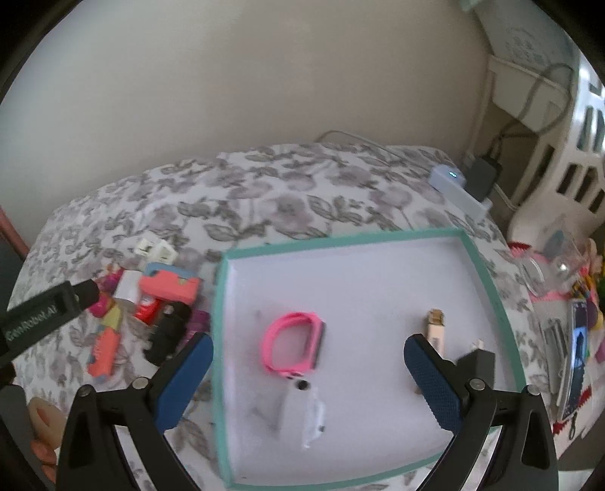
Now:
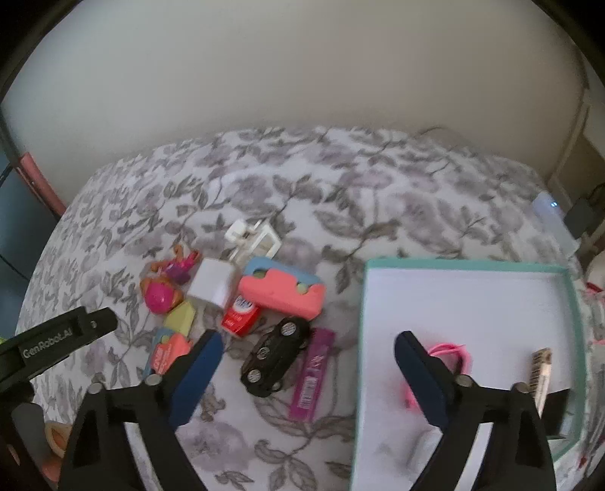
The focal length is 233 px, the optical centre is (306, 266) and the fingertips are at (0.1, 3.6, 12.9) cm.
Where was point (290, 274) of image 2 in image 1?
[173, 271]
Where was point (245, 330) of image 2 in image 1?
[152, 319]
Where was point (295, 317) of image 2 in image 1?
[177, 303]
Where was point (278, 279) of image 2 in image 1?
[165, 276]
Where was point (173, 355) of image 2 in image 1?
[107, 344]
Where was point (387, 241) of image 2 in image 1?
[257, 238]
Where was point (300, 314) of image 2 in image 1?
[181, 301]
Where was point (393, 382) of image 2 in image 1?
[254, 351]
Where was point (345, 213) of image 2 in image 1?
[227, 222]
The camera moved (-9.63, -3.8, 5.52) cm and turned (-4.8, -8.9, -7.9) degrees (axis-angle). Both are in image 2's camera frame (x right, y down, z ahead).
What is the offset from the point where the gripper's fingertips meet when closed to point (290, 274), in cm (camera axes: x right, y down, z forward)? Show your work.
Same point in image 1: (173, 271)
Lens distortion: too large to triangulate
Depth: about 19.8 cm
Right of the camera = (x - centre x) * depth / focal length = (290 - 306) * 19.8 / 233 = -1.4 cm
Down from the camera = (y - centre y) * depth / focal length = (274 - 266) * 19.8 / 233 = 0.7 cm
Offset = (right, down, depth) - fingertips = (-1.4, 0.7, 19.8) - (0.1, 3.6, 12.9) = (-1.5, -2.9, 6.9) cm
Would the fingertips close on that exact spot? no
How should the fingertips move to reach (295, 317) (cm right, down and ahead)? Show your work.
Same point in image 1: (177, 303)
Lens distortion: too large to triangulate
Depth: about 17.6 cm
Right of the camera: about -0.8 cm
Down from the camera: about 4.0 cm
Offset = (right, down, depth) - fingertips = (-0.8, 4.0, 17.6) - (0.1, 3.6, 12.9) = (-0.9, 0.4, 4.7) cm
Would the fingertips close on that exact spot? no
